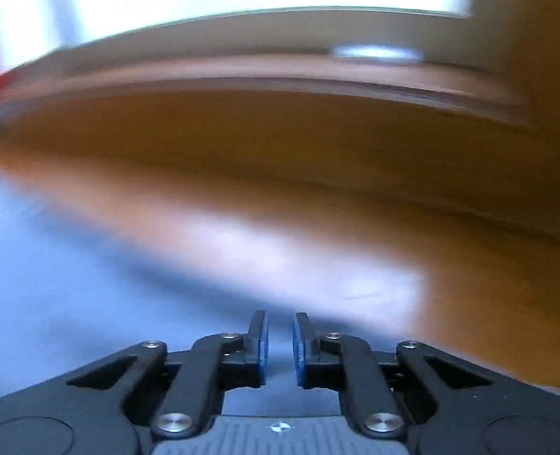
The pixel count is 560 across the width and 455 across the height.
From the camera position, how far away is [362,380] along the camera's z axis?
0.227ft

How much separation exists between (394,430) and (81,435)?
0.174 ft

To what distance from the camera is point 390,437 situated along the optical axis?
0.051m

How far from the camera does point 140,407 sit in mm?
64

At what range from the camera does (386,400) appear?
0.200 feet

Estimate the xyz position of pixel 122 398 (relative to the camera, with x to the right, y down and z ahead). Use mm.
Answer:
(-30, 32, 58)

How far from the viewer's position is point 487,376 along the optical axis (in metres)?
0.065

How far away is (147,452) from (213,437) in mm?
11

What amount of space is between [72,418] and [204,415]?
0.98 inches

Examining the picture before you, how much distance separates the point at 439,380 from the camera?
2.57 inches

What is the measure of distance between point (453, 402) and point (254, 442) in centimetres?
3.8

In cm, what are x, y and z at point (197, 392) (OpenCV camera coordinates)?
(-1.6, 3.2, 6.5)

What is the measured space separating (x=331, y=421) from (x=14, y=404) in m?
0.061

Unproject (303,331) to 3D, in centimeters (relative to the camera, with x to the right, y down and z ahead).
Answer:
(0.7, 3.3, 11.0)

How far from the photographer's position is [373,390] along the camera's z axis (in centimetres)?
6.5

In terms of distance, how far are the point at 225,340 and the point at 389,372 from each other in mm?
44

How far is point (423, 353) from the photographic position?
0.082 meters

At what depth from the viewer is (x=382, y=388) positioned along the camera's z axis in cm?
6.6
